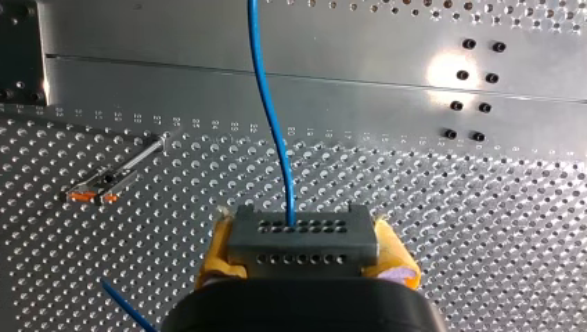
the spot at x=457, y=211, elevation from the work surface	0.0 cm
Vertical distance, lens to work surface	43.2 cm
